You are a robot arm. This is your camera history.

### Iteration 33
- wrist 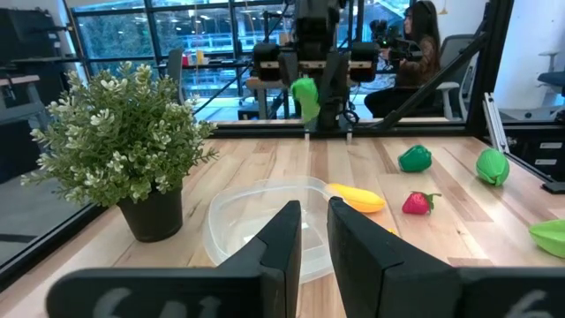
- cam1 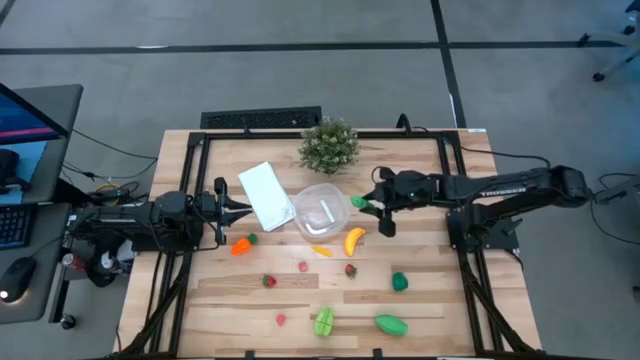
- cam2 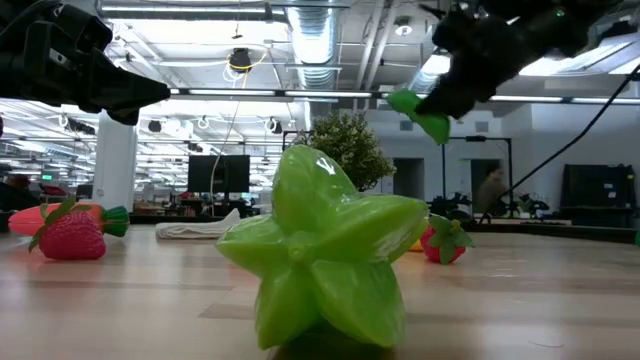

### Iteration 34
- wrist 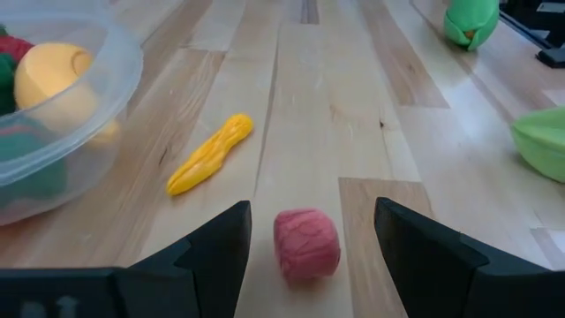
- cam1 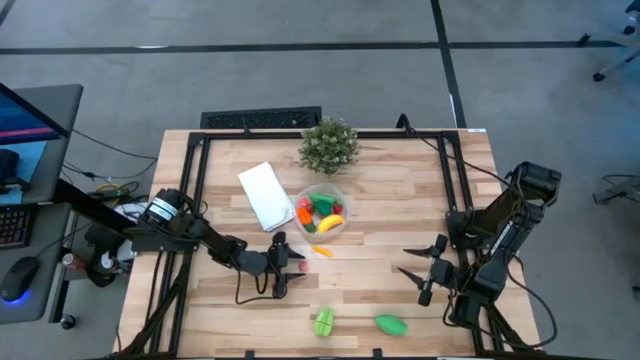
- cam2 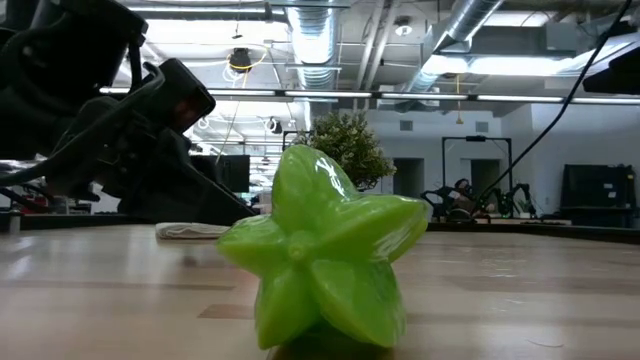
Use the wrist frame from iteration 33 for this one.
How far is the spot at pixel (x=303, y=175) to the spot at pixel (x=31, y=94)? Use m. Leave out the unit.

3.55

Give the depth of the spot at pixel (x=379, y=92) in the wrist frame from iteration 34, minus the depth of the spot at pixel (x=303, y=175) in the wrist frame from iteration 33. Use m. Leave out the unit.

-0.33

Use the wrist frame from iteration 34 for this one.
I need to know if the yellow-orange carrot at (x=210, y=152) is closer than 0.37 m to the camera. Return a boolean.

true

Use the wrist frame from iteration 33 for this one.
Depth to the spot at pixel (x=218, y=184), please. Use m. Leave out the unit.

0.54

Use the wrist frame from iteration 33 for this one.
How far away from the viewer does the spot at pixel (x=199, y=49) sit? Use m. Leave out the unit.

3.45

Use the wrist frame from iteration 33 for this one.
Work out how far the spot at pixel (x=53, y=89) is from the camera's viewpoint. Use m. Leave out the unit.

3.16

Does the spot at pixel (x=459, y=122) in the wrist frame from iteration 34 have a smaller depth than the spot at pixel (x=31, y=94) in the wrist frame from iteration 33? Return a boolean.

true

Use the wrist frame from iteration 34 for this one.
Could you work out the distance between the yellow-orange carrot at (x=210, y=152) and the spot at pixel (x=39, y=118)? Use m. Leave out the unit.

0.07

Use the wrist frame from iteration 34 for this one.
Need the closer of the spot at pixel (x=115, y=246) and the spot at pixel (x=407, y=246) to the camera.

spot at pixel (x=407, y=246)

